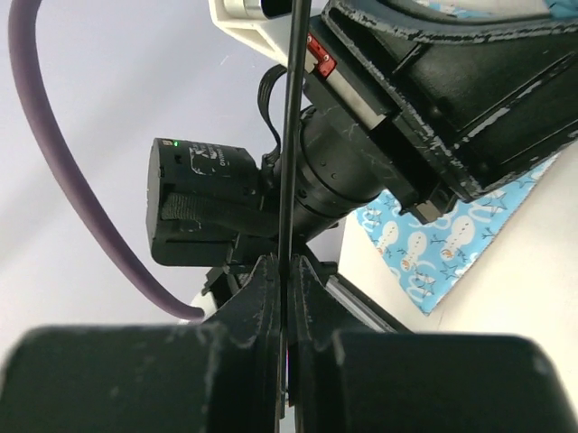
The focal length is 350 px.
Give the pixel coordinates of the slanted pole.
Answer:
(289, 135)

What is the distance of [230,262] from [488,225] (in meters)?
0.31

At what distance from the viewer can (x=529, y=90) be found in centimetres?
12.5

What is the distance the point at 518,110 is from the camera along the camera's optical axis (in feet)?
0.42

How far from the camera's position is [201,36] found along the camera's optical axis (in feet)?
1.71

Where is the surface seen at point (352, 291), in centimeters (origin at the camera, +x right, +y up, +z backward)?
(11.8, -13.3, -66.3)

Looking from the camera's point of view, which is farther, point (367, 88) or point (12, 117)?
point (12, 117)

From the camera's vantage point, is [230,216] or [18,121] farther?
[18,121]

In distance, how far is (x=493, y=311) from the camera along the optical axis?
401mm

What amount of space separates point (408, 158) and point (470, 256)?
31.5 centimetres

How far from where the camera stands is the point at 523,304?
0.37 metres

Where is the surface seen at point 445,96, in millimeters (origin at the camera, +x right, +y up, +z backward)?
(62, 50, -139)

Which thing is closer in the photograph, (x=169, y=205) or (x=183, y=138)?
(x=169, y=205)

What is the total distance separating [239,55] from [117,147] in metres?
0.23

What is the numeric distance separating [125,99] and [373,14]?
46.9 centimetres

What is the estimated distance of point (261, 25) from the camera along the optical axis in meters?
0.15

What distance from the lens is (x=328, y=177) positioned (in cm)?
18.2

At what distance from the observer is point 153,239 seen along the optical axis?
0.19 meters
